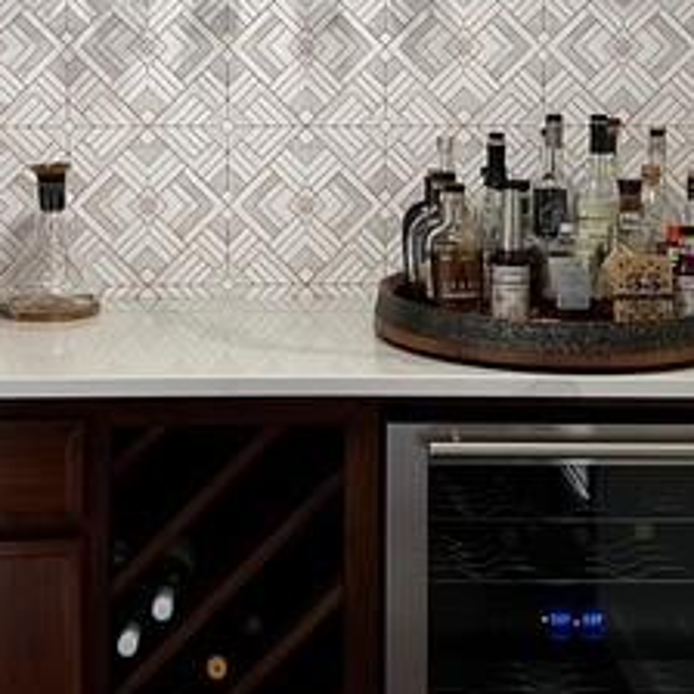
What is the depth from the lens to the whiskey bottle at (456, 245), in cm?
270.7
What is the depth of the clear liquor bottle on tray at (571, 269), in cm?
262.1
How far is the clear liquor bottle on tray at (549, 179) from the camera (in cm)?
280.5
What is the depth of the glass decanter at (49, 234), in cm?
311.7
